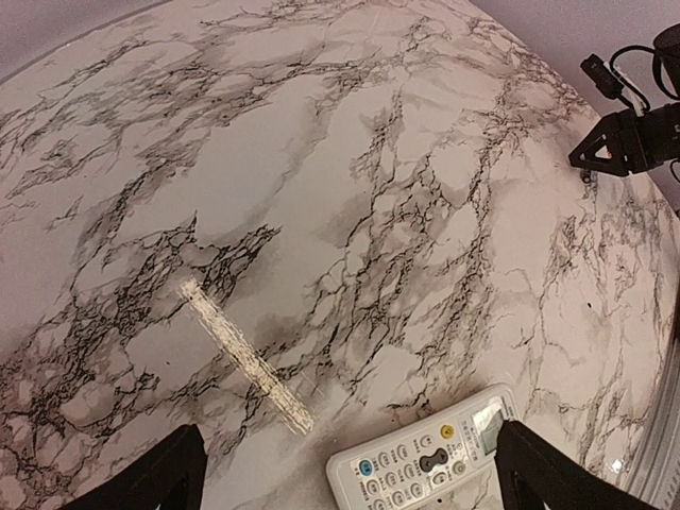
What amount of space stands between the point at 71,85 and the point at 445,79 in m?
0.39

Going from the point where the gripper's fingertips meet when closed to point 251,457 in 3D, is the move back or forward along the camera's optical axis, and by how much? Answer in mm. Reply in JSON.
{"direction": "forward", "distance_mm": 84}

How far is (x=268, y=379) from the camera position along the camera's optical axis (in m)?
0.20

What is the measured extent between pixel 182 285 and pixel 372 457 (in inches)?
5.88

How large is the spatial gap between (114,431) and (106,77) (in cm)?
29.2

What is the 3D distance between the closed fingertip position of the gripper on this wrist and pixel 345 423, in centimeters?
11.4

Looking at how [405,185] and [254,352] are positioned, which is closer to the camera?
[254,352]

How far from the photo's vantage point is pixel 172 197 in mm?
223

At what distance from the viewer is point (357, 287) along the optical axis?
0.767 ft

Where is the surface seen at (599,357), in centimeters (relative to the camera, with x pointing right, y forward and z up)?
(23.6, 26.9, -8.8)

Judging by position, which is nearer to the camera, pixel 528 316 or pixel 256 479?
pixel 256 479

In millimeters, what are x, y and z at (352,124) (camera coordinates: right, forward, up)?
(5, 289, 116)

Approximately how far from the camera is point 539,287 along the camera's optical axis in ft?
0.91

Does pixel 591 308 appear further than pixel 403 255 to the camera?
Yes

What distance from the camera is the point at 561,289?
0.28 m

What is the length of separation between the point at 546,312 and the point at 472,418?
0.13 m

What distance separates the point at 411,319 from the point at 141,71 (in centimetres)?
31.2

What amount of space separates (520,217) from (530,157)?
0.305 ft

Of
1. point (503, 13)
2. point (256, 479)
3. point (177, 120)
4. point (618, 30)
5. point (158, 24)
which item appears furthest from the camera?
point (503, 13)

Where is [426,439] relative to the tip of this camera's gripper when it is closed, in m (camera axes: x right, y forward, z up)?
(0.044, 0.089, -0.046)

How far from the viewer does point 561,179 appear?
0.35 meters

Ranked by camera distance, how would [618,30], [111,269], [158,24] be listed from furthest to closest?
[618,30], [158,24], [111,269]

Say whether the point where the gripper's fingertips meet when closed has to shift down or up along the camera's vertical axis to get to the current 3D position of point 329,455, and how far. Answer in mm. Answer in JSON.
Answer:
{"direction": "down", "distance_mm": 59}

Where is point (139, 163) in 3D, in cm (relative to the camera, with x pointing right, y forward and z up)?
(-15.1, 22.5, 7.2)

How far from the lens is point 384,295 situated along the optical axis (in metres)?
0.24

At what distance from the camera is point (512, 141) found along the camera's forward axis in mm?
345

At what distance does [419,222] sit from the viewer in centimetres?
26.7
